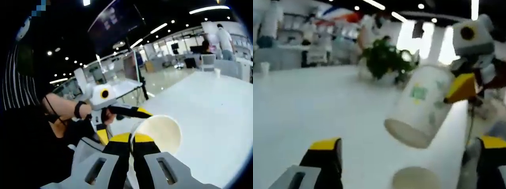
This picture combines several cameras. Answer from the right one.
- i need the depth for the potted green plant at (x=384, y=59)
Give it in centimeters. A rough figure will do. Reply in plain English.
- The potted green plant at (x=384, y=59) sits 77 centimeters from the camera.
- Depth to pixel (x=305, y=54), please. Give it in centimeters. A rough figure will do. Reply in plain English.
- Along the camera's viewing axis, pixel (x=305, y=54) is 245 centimeters out.
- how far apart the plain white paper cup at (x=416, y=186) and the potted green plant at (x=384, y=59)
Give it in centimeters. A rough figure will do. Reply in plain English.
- The plain white paper cup at (x=416, y=186) and the potted green plant at (x=384, y=59) are 71 centimeters apart.
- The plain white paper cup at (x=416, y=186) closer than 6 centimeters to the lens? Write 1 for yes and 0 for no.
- 0
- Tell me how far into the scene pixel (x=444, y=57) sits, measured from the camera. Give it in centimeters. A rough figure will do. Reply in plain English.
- Pixel (x=444, y=57) is at a depth of 450 centimeters.
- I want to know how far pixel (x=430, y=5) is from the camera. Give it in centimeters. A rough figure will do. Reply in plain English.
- As far as I can tell, pixel (x=430, y=5) is 346 centimeters from the camera.
